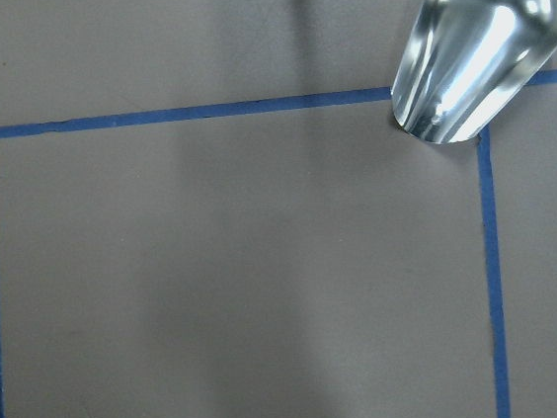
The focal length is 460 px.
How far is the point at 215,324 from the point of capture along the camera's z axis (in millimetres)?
362

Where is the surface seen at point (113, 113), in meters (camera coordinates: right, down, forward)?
(-0.135, -0.078, 0.373)

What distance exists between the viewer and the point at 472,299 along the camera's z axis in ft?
1.129

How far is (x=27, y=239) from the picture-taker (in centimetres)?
37.8

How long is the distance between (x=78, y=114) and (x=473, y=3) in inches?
12.24

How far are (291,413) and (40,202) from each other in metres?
0.266

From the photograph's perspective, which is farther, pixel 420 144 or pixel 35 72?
pixel 35 72

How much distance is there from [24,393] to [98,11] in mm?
322

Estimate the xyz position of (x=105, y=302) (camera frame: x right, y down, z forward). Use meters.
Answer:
(-0.141, 0.077, 0.371)

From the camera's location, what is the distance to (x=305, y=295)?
1.167 ft

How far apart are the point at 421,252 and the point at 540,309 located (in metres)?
0.097

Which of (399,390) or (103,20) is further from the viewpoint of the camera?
(103,20)

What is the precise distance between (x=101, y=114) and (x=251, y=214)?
14.9 cm

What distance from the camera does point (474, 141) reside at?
34.6 centimetres

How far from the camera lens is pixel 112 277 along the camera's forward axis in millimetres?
370

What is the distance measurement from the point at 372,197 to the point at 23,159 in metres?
0.288

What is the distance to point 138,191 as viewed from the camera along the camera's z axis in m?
0.370

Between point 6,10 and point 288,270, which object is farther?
point 6,10

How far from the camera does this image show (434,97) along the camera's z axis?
1.091 ft

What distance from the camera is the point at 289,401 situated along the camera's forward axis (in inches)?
13.99

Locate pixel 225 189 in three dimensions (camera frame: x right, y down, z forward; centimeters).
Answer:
(-4.2, -1.6, 36.3)
